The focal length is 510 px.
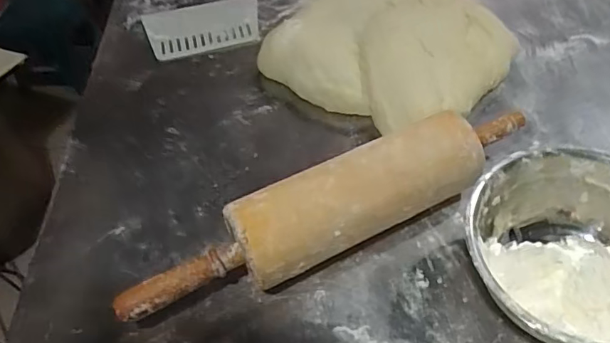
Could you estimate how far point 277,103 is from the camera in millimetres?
615

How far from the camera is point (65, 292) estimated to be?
474 millimetres

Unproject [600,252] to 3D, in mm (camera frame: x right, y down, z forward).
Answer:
(269, 73, 444)

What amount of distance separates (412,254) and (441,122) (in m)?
0.129

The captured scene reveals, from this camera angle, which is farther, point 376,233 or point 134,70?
point 134,70

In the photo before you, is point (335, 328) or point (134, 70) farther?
point (134, 70)

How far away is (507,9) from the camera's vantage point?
641mm

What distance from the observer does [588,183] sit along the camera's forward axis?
0.448 m

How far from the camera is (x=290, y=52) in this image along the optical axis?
60.9 cm

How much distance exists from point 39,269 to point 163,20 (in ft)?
1.160

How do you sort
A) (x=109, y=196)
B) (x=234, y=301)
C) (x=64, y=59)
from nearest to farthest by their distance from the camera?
(x=234, y=301)
(x=109, y=196)
(x=64, y=59)

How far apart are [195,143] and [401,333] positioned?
0.989ft

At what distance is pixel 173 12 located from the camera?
691 mm

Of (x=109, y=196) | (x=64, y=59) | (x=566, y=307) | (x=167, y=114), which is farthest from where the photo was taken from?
(x=64, y=59)

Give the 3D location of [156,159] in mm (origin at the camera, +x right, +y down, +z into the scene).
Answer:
(-158, -12, 562)

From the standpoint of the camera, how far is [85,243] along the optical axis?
50.3cm

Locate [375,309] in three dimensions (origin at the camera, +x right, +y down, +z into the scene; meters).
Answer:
(0.064, 0.125, 0.454)

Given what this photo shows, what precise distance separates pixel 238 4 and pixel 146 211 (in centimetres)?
32.1

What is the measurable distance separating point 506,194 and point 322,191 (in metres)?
0.173

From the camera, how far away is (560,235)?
47.4cm

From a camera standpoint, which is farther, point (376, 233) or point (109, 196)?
point (109, 196)

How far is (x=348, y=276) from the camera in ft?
1.561

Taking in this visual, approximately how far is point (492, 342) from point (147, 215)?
0.348 metres
